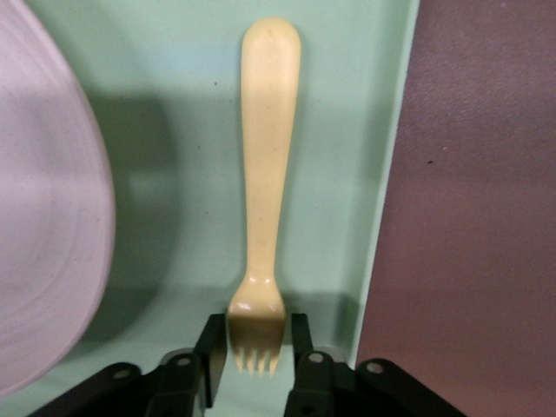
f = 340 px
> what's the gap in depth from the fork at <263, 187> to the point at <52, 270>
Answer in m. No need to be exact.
0.02 meters, approximately.
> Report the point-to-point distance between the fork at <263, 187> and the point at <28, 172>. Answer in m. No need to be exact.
The distance is about 0.10 meters.
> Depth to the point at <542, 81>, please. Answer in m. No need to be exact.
The depth is 0.13 meters.
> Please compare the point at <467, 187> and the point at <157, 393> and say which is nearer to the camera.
Pretty sure it's the point at <157, 393>.
